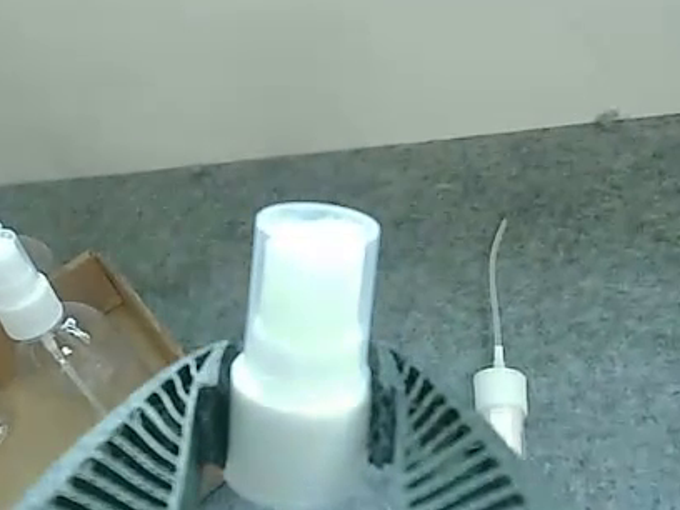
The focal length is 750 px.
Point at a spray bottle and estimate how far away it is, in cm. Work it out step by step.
Pixel: (300, 370)
Opposite edges: (232, 408), (367, 415)
Apparent size = √((367 - 232)² + (415 - 408)²) = 135 px
True size ≈ 2.1 cm
Depth = focal length × true size / apparent size = 750 × 2.1 / 135 = 11.7 cm
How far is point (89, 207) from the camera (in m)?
0.52
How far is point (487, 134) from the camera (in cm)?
45.7
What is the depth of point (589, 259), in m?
0.37
